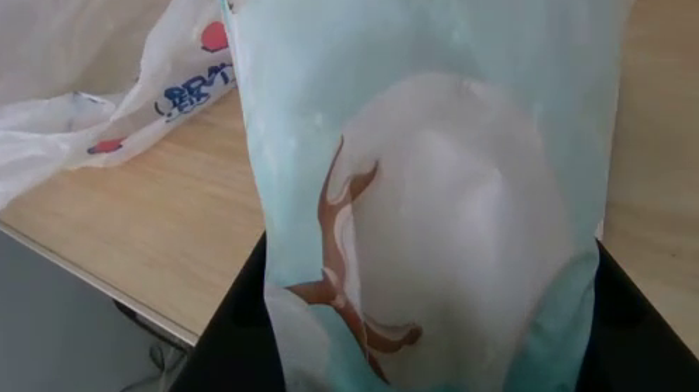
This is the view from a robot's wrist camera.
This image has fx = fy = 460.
Input: Which is closer to the camera if you compare point (4, 34) and point (635, 256)?
Output: point (635, 256)
Input: How far from point (653, 288) is point (241, 249) in cm? Leave out the unit.
Output: 20.3
Input: distance camera point (241, 249)
Give it in cm. Leave out the unit.
Output: 26.5
Input: I want to know how far point (197, 17) is from the camera. Give it in cm. Leave out the unit.
Output: 28.0
Input: Give the depth of point (653, 288) relative to the camera. Give it in cm. Leave out the unit.
Output: 17.3
Input: Report the depth value at point (51, 243). Give it in cm. Leave out the unit.
Output: 34.9
